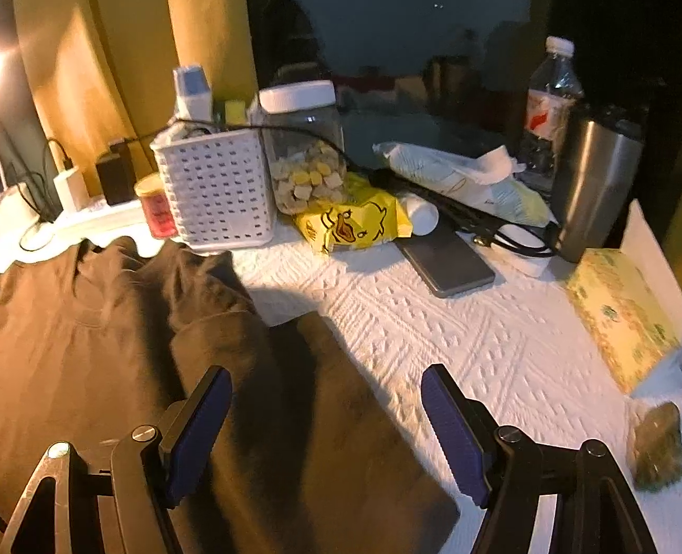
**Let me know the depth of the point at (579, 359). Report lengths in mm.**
~193 millimeters

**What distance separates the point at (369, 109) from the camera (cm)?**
~52.7 centimeters

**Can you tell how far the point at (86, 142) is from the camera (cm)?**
~29.6 centimeters

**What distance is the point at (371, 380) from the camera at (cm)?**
~19.5 centimeters

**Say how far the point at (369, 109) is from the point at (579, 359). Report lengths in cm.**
~51.0 centimeters

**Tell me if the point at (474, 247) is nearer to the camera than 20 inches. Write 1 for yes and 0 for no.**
1

